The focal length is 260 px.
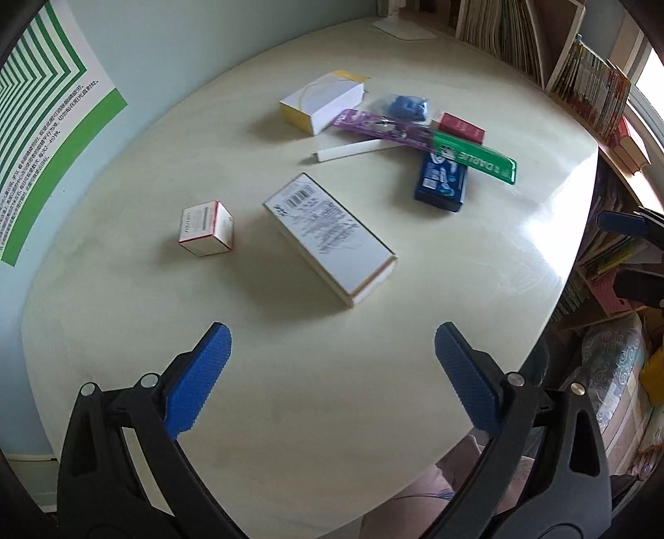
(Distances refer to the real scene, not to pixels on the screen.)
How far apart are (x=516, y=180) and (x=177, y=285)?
0.423 meters

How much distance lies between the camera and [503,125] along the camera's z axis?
0.286 m

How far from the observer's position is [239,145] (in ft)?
0.993

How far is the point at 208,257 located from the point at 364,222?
0.547ft

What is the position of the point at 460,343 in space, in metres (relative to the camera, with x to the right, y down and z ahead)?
(0.050, 0.033, 0.088)

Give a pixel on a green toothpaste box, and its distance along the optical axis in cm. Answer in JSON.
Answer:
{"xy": [473, 158], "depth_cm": 23.4}

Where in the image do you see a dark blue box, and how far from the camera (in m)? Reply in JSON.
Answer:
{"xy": [442, 183], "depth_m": 0.232}

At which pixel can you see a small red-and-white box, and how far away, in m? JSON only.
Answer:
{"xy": [206, 227], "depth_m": 0.215}

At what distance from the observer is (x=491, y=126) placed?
28.6cm

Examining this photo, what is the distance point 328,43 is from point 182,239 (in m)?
0.501

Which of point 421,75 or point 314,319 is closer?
point 314,319

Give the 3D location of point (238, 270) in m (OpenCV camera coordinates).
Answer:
(-0.093, 0.010, 0.242)

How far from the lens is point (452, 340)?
0.093 meters

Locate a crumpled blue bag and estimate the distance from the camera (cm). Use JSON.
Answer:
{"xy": [405, 106], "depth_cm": 28.0}

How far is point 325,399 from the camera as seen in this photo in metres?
0.196

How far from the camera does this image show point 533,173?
255mm

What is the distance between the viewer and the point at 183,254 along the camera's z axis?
0.832 ft

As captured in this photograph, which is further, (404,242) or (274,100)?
(274,100)

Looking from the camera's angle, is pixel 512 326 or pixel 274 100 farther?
pixel 274 100

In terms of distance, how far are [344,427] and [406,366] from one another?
0.077 metres

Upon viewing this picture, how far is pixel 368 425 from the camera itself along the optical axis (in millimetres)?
185

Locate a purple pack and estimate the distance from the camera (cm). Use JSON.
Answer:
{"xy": [382, 125], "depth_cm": 27.5}

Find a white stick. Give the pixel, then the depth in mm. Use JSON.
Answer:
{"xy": [353, 150], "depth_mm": 274}
